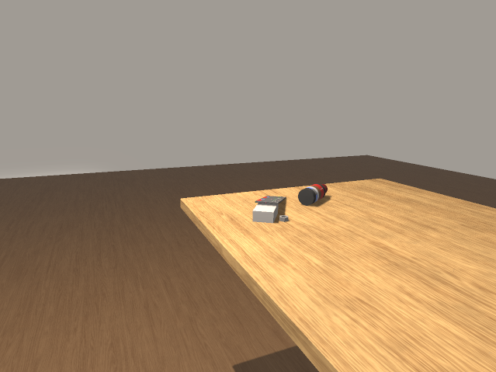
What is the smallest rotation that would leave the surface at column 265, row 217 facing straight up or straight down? 90 deg
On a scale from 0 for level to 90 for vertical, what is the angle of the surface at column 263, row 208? 2 deg
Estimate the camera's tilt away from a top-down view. 77 deg
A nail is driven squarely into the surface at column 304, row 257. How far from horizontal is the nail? 90 deg
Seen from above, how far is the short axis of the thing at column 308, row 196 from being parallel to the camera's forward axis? 56 deg
